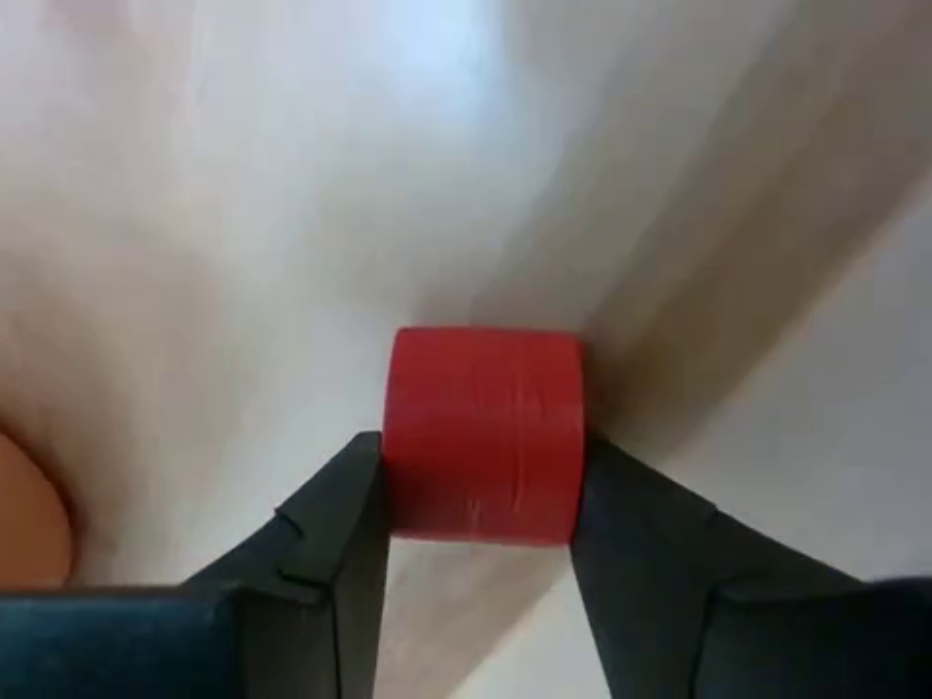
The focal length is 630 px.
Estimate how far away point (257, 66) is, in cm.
8.8
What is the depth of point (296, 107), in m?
0.090
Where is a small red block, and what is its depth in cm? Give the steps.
Location: (488, 432)
Endpoints: (479, 542), (488, 329)
Size in pixels = √((488 - 479)² + (542 - 329)²) = 213 px
Physical size ≈ 3.1 cm
Depth = focal length × physical size / size in pixels = 630 × 3.1 / 213 = 9.2 cm
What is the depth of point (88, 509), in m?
0.141
